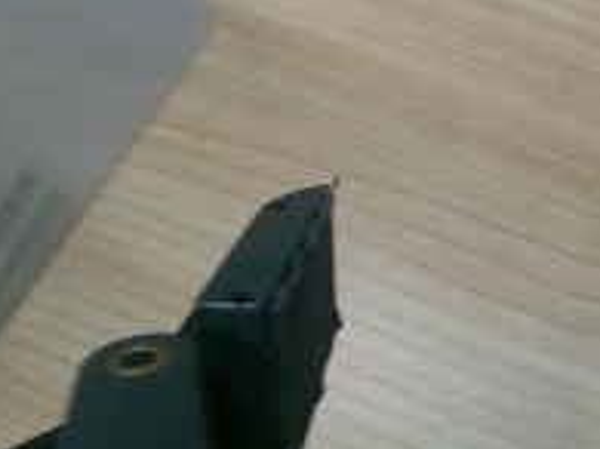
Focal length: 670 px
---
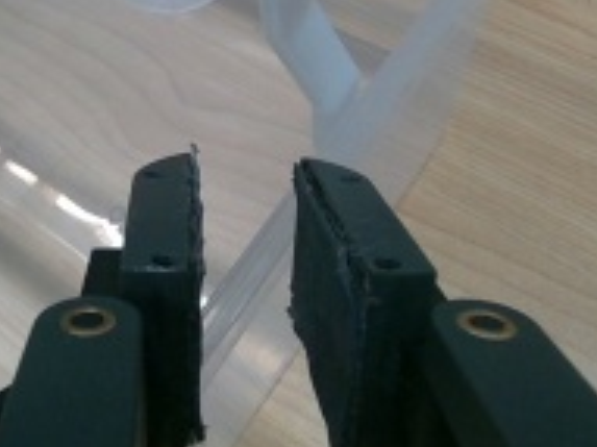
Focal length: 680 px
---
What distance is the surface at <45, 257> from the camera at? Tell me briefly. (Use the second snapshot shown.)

About 21.8cm.

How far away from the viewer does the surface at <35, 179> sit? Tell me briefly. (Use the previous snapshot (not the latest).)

The camera is 17.9cm from the surface at <35, 179>.

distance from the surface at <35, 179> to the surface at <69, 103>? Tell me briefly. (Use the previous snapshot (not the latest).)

Best guess: 2.0cm.

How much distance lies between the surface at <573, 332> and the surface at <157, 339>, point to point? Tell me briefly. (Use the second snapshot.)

It's about 16.0cm.

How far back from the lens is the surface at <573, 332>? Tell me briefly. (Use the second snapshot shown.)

The surface at <573, 332> sits about 20.8cm away.

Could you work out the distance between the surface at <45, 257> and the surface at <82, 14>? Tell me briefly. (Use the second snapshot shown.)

~11.1cm

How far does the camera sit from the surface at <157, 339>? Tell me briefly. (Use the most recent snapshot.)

Maybe 7.8cm.

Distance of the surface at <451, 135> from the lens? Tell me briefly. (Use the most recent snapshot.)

23.8cm from the camera.

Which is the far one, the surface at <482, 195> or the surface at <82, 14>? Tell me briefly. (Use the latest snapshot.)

The surface at <82, 14> is further away.

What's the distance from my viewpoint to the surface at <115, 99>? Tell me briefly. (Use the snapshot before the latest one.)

Close to 19.0cm.

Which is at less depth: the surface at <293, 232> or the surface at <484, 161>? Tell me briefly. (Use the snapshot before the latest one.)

The closer one is the surface at <293, 232>.

